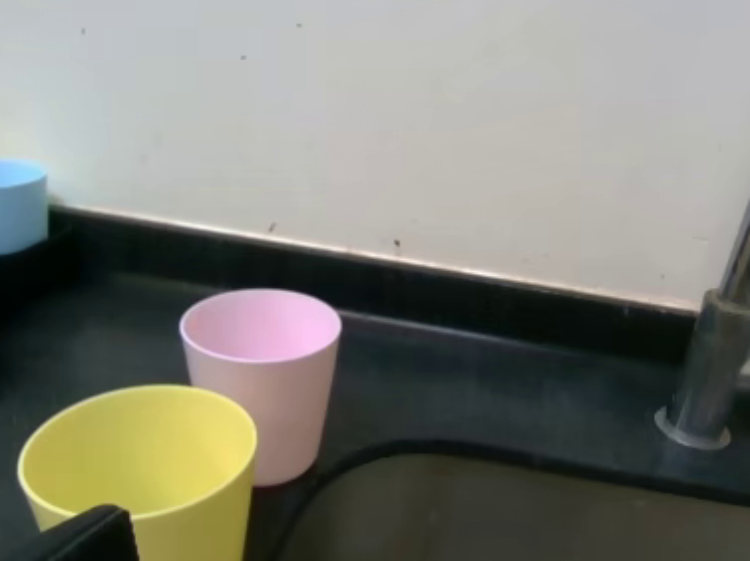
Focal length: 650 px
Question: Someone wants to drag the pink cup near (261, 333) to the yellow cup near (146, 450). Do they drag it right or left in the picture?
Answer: left

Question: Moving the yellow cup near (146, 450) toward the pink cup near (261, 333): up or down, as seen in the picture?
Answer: up

